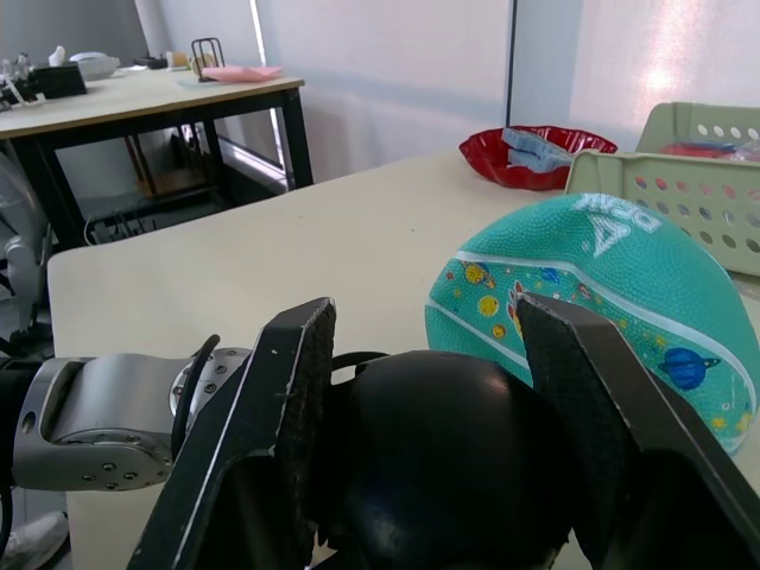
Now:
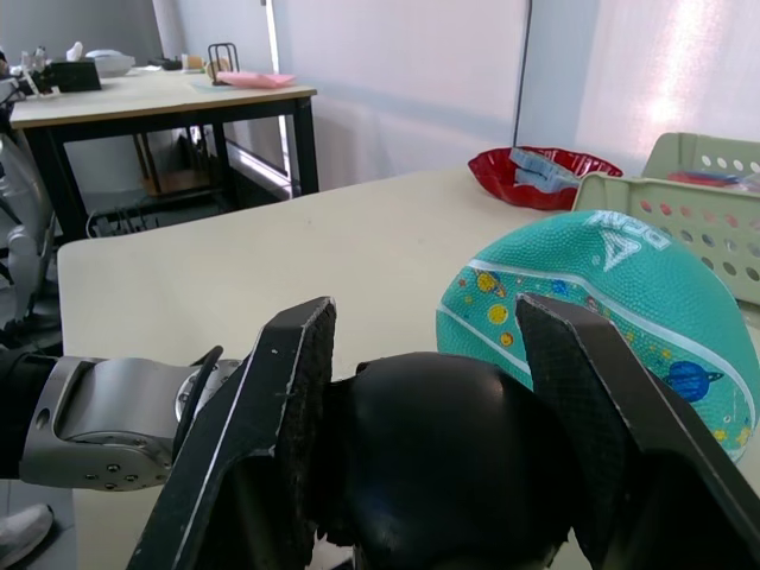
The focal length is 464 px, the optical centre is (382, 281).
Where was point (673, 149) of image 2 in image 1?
[668, 119]
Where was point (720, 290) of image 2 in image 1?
[714, 270]
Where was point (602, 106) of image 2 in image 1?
[594, 79]
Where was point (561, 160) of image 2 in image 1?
[554, 138]
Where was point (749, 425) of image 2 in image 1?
[750, 411]
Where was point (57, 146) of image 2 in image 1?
[46, 154]
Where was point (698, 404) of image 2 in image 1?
[695, 392]
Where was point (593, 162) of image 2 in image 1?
[586, 138]
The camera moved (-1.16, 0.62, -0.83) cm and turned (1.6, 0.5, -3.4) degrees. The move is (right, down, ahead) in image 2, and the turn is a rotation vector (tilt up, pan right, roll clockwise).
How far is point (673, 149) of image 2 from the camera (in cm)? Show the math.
In image 1: (668, 119)
Lens distortion: small
Without the rotation = (668, 119) rotated by (-1.6, -0.5, 3.4) degrees = (669, 151)
Shift in x = 669 - 673 = -4 px, too small to triangulate
Depth by eye ≈ 61.8 cm
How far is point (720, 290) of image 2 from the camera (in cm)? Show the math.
In image 1: (714, 270)
Lens distortion: small
Without the rotation = (714, 270) rotated by (-1.6, -0.5, 3.4) degrees = (708, 302)
Shift in x = 708 - 720 = -12 px
Pixels from centre = 708 - 382 = 326 px
Depth = (focal length * move right - pixels from centre * move ahead) / shift = (464 * (-1.16) - 326 * (-0.83)) / (-12) = (-538.24 - (-270.58)) / (-12) = -267.66 / (-12) = 22.3 cm
